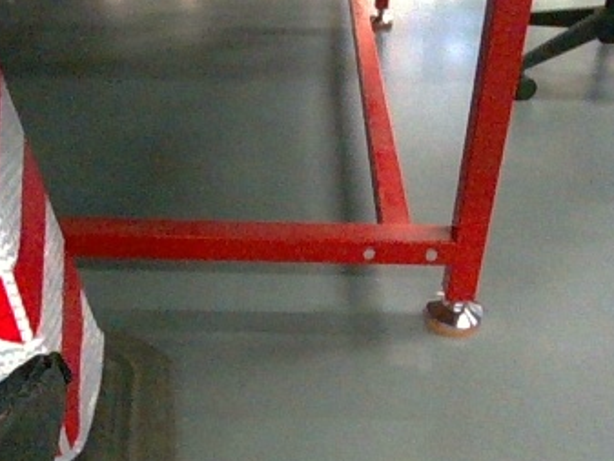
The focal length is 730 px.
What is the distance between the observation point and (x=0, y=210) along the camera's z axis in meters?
0.590

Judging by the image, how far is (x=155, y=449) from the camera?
2.630 ft

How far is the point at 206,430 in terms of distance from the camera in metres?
0.858

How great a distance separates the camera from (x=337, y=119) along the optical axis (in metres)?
1.594

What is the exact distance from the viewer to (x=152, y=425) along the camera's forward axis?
827 millimetres

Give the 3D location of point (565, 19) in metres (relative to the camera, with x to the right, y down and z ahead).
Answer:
(0.648, -0.533, 1.829)

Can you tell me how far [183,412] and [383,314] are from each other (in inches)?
12.53

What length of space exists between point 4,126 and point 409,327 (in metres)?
0.607

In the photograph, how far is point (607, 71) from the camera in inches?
73.23

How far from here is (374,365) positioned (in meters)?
0.954

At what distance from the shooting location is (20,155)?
2.127 ft

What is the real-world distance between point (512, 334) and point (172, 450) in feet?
1.598

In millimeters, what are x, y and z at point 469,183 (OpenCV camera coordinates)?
(195, -58, 889)

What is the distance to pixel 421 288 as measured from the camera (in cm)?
108.7

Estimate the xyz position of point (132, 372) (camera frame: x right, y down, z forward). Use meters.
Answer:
(-0.214, 0.173, 0.888)
